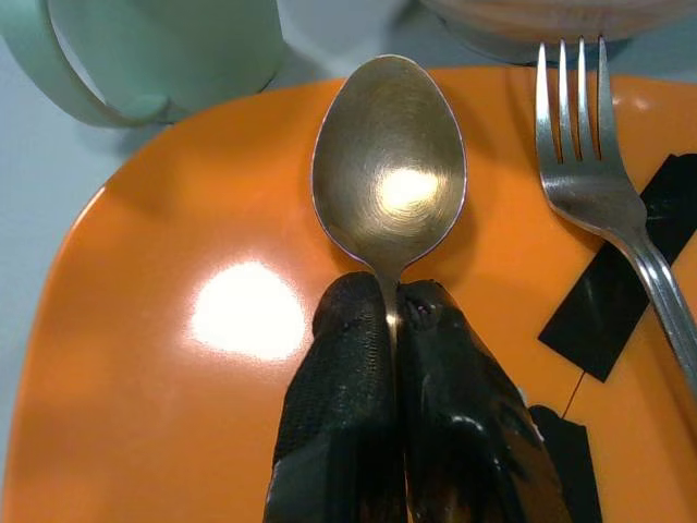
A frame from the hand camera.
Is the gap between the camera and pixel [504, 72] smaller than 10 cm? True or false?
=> False.
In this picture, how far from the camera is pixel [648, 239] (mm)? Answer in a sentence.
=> From the viewpoint of this photo, pixel [648, 239] is 117 mm away.
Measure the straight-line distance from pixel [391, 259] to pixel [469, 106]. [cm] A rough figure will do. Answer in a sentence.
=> The distance separating pixel [391, 259] and pixel [469, 106] is roughly 7 cm.
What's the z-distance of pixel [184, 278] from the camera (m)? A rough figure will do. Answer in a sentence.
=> From where the picture was taken, pixel [184, 278] is about 0.12 m away.
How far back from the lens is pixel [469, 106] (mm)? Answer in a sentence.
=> Looking through the camera, pixel [469, 106] is about 142 mm away.
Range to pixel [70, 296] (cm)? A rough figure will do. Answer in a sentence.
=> Pixel [70, 296] sits 13 cm from the camera.
